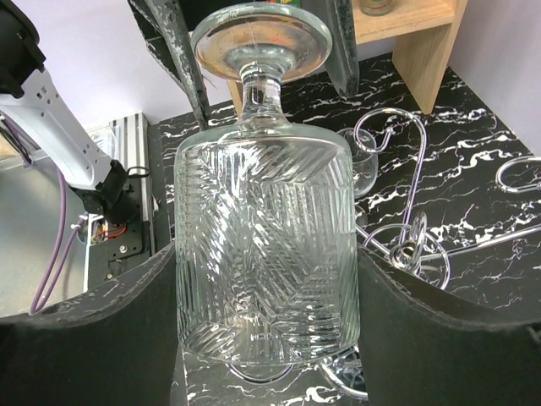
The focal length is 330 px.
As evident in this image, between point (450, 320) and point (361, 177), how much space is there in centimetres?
41.5

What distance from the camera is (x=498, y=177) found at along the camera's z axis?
1.931ft

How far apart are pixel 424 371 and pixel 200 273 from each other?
2.64 inches

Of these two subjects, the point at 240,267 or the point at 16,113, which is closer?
the point at 240,267

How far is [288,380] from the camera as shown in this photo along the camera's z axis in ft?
1.57

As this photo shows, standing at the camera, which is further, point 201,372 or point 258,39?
point 201,372

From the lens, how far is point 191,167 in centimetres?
11.1

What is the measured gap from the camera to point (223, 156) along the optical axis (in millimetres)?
105

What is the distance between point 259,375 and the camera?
487 mm

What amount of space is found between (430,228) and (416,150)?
17.6cm

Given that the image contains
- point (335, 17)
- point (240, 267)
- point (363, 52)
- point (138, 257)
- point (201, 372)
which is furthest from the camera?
point (363, 52)

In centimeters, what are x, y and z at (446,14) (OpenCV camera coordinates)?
(28.2, -31.2, 53.3)

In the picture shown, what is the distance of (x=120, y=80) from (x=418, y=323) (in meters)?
0.85

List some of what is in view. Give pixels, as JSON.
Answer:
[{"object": "wine glass", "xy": [264, 255]}]

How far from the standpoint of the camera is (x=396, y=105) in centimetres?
73.5

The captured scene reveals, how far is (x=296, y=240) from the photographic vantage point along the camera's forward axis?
0.334 ft

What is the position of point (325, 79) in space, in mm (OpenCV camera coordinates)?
(127, -316, 818)

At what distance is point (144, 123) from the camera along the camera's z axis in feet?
2.74
